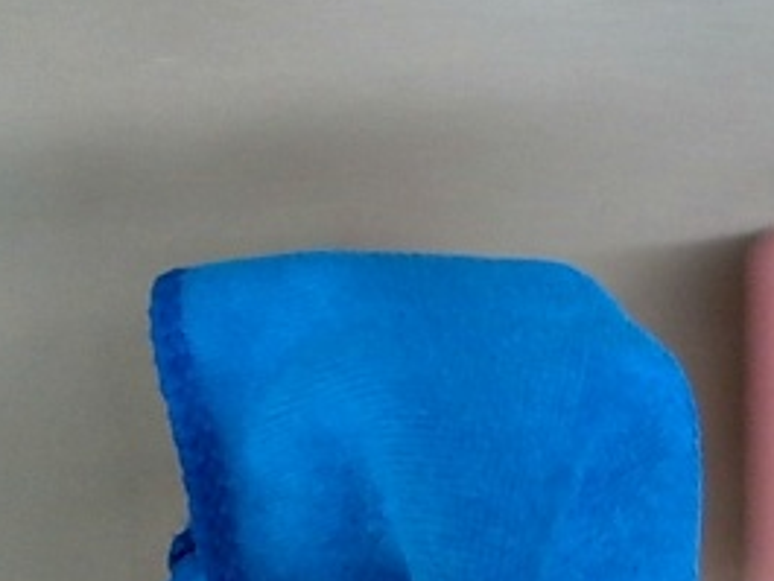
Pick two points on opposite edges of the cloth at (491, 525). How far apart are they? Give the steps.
Actual size ~ 8.0 cm
Edge pixels: (183, 535), (697, 519)
Size in pixels = sqrt((697 - 183)**2 + (535 - 519)**2) = 514 px
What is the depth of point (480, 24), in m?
0.34
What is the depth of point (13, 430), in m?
0.35
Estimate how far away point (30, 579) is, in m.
0.36
